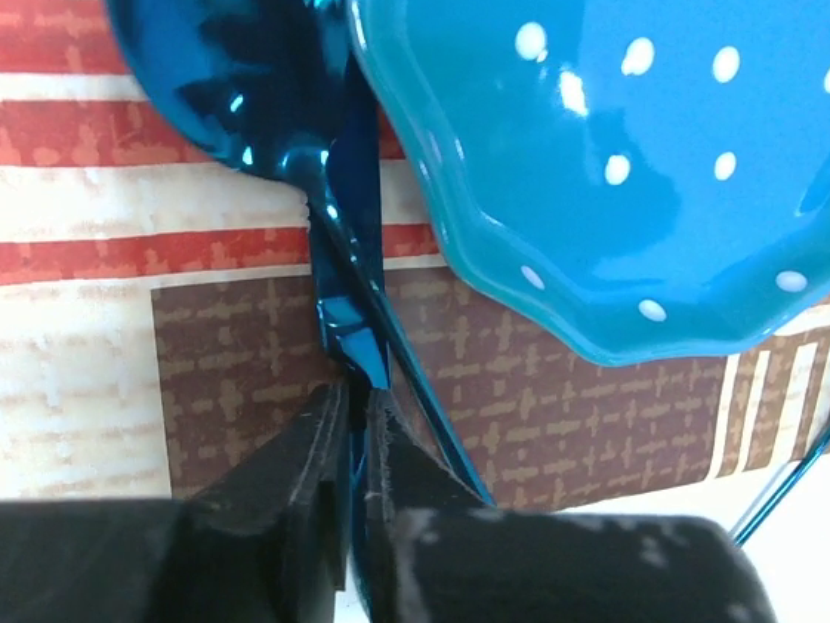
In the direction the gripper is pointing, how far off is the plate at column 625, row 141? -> 5 cm
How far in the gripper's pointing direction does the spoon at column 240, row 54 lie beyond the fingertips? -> 3 cm
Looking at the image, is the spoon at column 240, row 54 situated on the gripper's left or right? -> Left
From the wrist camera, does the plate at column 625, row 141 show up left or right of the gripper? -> Right
